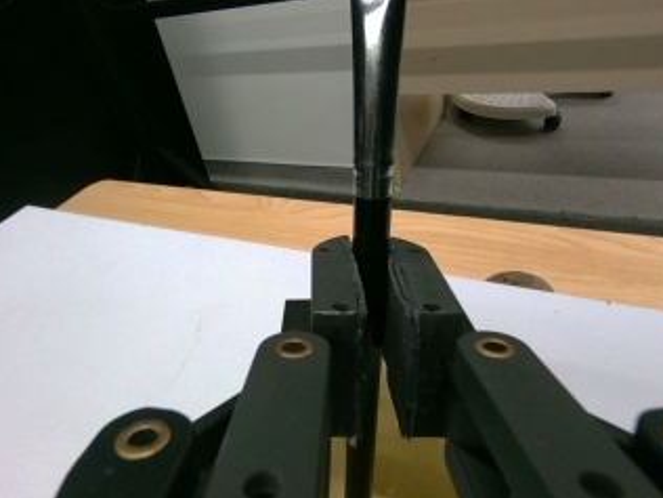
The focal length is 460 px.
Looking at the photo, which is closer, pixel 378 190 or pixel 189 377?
pixel 378 190

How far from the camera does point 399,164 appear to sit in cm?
153.1

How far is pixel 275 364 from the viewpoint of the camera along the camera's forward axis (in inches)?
2.62

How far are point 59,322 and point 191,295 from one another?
10.8 centimetres

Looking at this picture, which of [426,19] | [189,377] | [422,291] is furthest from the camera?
[426,19]

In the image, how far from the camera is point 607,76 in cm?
112.1

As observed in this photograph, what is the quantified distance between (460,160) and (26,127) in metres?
1.31

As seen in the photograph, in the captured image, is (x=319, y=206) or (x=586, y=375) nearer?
(x=586, y=375)

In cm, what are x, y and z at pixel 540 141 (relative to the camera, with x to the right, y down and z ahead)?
(74.0, -37.9, 161.8)

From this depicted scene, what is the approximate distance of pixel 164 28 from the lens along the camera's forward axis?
148.9 centimetres

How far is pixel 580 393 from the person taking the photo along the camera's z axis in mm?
230

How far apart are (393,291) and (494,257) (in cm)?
27.8

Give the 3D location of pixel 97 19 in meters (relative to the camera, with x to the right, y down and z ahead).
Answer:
(-0.621, -0.608, 1.193)

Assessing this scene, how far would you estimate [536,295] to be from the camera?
0.29 metres

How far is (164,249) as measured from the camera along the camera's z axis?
410 millimetres

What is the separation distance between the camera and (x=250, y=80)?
1.50m

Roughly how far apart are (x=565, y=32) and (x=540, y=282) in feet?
3.41

